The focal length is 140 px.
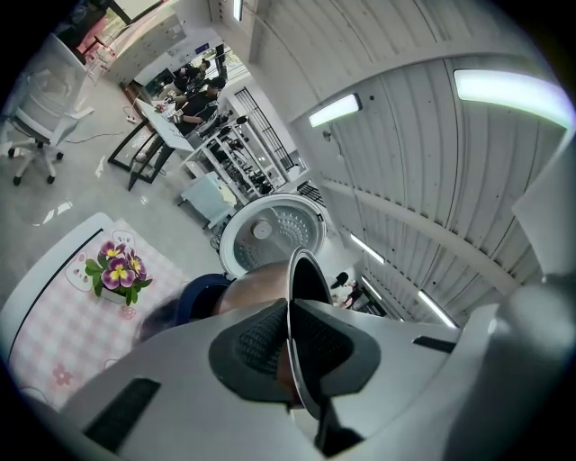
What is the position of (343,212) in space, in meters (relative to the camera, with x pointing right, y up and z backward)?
(1.759, 0.676, -4.030)

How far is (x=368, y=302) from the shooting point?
4247mm

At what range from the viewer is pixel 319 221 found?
340 mm

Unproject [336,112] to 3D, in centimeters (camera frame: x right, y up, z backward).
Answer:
(62.8, 154.5, -133.9)

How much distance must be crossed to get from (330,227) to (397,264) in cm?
245.3

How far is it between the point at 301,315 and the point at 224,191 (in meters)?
2.264

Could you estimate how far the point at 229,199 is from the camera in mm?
1993

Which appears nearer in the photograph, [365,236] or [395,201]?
[395,201]

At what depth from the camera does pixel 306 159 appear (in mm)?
3497

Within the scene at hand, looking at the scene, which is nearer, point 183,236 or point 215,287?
point 215,287

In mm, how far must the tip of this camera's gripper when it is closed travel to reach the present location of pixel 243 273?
268

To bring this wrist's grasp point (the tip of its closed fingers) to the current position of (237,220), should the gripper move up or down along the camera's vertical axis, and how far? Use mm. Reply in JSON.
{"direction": "up", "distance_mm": 80}

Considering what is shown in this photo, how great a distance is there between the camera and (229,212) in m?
2.008

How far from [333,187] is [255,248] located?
3.517 metres

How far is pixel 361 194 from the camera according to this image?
2581 mm

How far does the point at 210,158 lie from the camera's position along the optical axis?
2580 mm

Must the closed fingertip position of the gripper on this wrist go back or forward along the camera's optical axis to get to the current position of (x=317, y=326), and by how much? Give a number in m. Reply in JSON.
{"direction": "back", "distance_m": 0.033}

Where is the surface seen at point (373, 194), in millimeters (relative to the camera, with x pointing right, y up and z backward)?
(1714, 783, -2365)

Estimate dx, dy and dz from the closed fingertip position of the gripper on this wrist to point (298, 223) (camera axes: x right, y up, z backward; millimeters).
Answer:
(21, 78, -221)

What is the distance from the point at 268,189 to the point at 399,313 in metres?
5.550

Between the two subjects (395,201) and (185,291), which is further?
(395,201)

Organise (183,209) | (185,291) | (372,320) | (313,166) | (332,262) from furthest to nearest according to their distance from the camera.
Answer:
(332,262), (313,166), (183,209), (185,291), (372,320)

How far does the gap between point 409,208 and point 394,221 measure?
0.512 metres

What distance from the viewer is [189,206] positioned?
6.430ft

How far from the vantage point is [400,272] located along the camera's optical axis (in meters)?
2.919

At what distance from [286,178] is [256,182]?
88.6cm

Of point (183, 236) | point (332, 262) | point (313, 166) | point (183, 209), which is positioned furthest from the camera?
point (332, 262)
